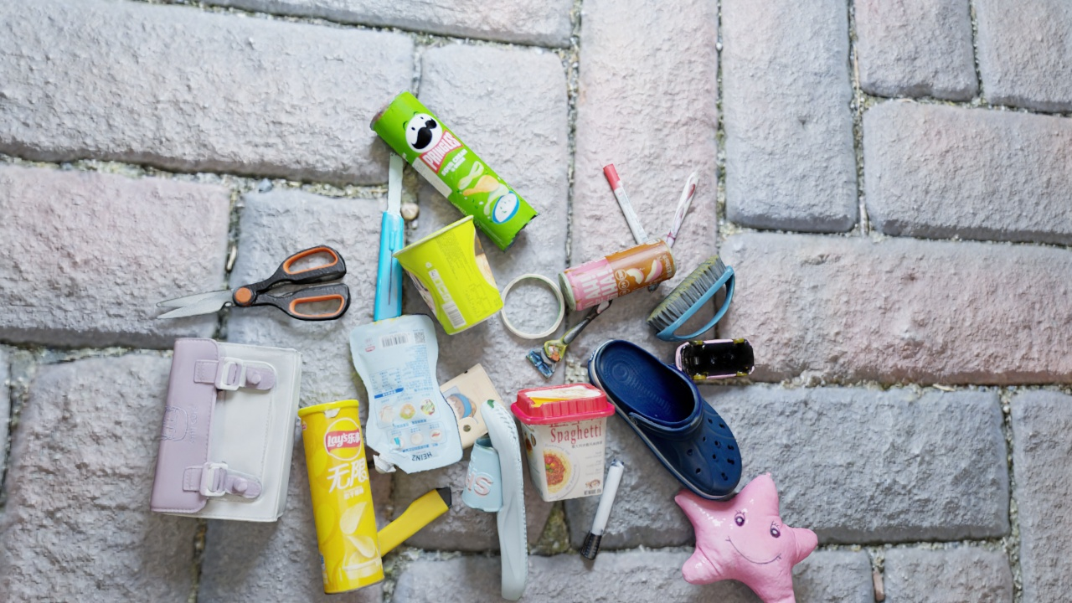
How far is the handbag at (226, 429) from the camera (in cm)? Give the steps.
Edges: (239, 344), (216, 519)
Actual span parallel to the image plane ≈ 20.3 cm
Span in the image = √((239 − 216)² + (519 − 344)²) = 177 px
Focal length ≈ 770 px
Depth = focal length × actual span ÷ span in the image = 770 × 20.3 ÷ 177 = 88.3 cm
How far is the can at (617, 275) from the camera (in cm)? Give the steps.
Edges: (562, 293), (673, 256)
Actual span parallel to the image plane ≈ 15.3 cm
Span in the image = √((673 − 562)² + (293 − 256)²) = 117 px
Depth = focal length × actual span ÷ span in the image = 770 × 15.3 ÷ 117 = 100.7 cm
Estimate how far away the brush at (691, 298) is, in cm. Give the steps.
Edges: (731, 267), (659, 339)
Actual span parallel to the image plane ≈ 13.7 cm
Span in the image = √((731 − 659)² + (339 − 267)²) = 102 px
Depth = focal length × actual span ÷ span in the image = 770 × 13.7 ÷ 102 = 103.4 cm
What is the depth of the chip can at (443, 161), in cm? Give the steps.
Edges: (386, 106), (520, 230)
Actual span parallel to the image plane ≈ 23.4 cm
Span in the image = √((520 − 386)² + (230 − 106)²) = 183 px
Depth = focal length × actual span ÷ span in the image = 770 × 23.4 ÷ 183 = 98.5 cm
